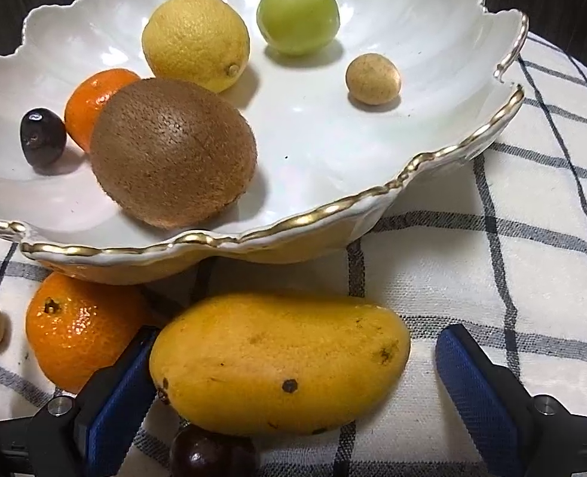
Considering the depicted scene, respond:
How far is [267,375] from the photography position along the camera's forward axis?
0.083 meters

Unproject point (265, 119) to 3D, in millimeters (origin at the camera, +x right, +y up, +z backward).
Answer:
(-14, 59, -177)

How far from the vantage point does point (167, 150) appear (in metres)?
0.109

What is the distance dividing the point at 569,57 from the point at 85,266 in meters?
0.361

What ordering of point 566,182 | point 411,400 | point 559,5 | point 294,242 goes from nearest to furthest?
point 294,242, point 411,400, point 566,182, point 559,5

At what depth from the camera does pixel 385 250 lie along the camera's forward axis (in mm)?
143

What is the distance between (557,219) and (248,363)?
0.154m

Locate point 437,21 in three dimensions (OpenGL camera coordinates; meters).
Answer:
(0.079, 0.119, -0.168)

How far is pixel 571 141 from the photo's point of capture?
0.557ft

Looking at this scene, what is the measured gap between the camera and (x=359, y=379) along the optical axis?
8.8 centimetres

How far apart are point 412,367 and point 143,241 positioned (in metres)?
0.105

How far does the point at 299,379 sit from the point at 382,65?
0.143m

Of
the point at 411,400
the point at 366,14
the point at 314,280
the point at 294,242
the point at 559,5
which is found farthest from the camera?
the point at 559,5

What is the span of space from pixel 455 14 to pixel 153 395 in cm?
21.5

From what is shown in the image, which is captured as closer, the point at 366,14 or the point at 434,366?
the point at 434,366

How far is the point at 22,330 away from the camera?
0.131 metres

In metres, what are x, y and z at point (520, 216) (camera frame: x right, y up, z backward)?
(0.104, 0.009, -0.147)

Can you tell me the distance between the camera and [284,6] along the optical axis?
0.169m

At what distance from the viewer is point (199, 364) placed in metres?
0.086

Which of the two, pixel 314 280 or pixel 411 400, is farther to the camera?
pixel 314 280

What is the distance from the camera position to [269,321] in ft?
0.296

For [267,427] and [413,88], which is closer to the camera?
[267,427]

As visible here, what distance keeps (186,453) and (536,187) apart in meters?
0.185
